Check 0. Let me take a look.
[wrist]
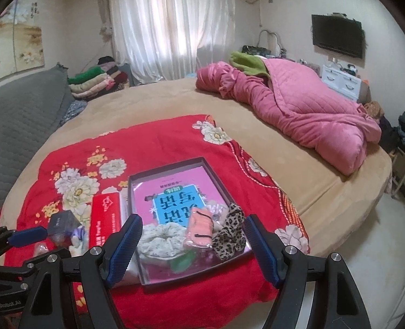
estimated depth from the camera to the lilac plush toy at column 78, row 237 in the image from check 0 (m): 0.26
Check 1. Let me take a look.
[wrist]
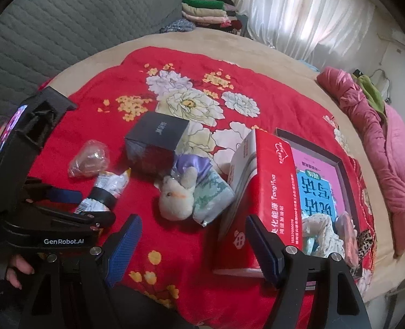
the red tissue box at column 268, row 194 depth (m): 0.16
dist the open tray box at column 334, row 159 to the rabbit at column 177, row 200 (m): 0.41
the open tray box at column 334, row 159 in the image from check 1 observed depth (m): 0.34
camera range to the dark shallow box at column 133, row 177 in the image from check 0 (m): 0.44
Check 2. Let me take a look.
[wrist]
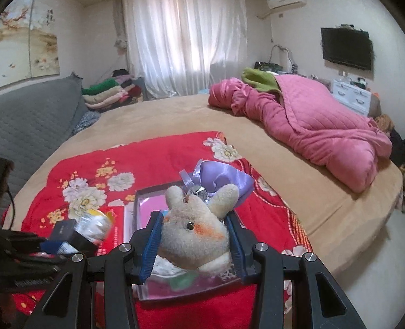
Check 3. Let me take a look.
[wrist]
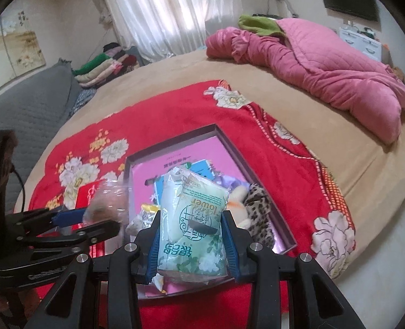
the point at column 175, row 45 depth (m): 2.12
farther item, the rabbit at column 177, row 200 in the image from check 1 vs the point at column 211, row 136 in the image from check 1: point at column 211, row 136 in the image from check 1
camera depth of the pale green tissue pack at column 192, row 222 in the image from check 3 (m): 0.10
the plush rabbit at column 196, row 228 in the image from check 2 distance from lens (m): 0.10
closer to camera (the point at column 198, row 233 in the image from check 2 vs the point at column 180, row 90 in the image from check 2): point at column 198, row 233 in the image from check 2
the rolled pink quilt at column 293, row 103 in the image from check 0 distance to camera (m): 0.64
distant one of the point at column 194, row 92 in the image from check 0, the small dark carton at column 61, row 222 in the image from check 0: point at column 194, row 92 in the image from check 0
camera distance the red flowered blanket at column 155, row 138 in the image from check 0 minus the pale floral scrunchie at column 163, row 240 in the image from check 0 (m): 0.40
